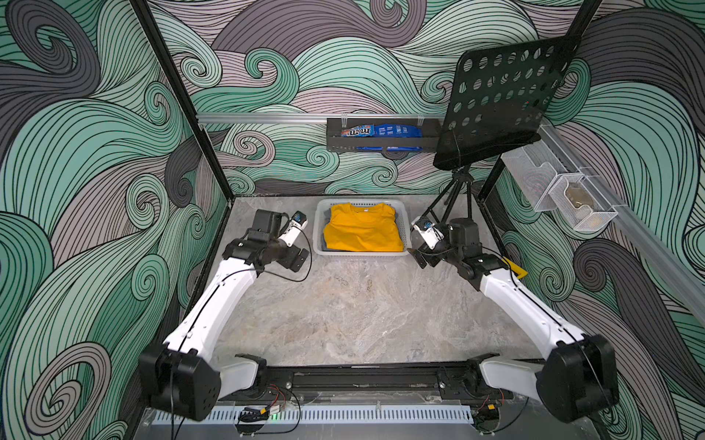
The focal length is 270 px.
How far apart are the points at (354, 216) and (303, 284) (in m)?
0.321
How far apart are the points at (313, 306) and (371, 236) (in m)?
0.322
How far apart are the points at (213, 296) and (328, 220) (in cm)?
63.2
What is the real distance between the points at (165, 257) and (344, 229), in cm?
60.0
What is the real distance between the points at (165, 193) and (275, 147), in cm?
43.2
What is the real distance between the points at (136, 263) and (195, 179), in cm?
39.4
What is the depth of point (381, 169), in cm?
117.9
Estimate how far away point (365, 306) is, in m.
0.902
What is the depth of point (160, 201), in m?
0.815
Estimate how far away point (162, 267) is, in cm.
81.8
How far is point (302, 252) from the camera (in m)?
0.732
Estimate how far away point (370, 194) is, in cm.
126.4
